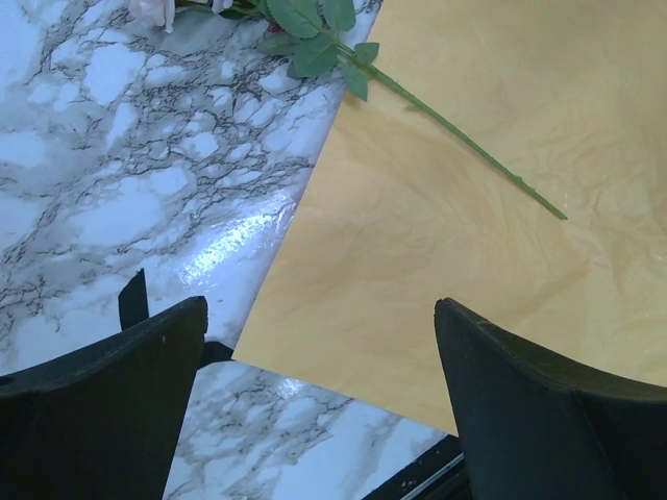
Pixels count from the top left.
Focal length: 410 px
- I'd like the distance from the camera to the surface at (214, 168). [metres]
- Estimated at 0.362 metres.
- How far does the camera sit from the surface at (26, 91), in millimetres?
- Maybe 344 millimetres.
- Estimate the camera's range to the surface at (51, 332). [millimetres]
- Roughly 360 millimetres.
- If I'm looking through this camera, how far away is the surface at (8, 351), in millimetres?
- About 358 millimetres from the camera.
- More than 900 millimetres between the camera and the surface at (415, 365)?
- no
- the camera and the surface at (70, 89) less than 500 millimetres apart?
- yes
